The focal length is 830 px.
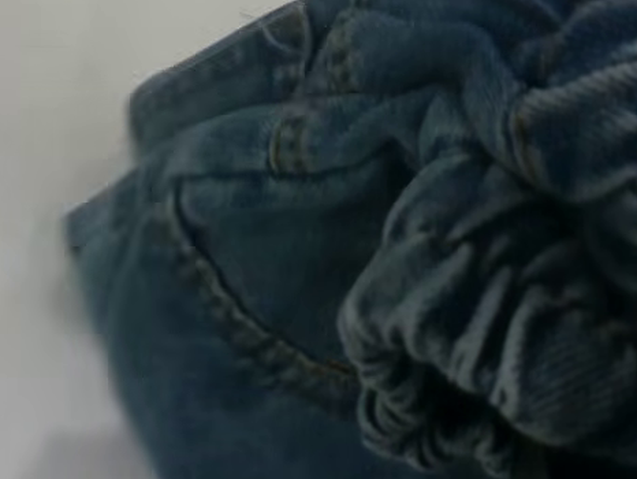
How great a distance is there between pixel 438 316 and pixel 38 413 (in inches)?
7.91

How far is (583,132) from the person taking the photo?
11.2cm

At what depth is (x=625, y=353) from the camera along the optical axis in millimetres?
107

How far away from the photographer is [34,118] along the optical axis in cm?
31.2

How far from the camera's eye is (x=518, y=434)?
11.6cm

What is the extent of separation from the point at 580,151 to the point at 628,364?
28mm

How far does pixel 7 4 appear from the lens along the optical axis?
32.4 centimetres

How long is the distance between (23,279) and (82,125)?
0.207 feet

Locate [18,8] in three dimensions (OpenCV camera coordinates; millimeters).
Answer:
(-115, -88, 325)

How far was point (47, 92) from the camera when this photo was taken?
31.6cm

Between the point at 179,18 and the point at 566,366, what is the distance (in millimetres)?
264

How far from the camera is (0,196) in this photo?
30.1 cm

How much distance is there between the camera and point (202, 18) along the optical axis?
336mm

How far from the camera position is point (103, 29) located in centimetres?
32.8

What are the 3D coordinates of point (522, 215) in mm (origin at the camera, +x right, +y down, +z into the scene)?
(29, -3, 119)

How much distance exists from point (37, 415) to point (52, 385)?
0.01m

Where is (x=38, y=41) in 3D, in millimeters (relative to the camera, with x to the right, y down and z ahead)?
(-106, -75, 322)
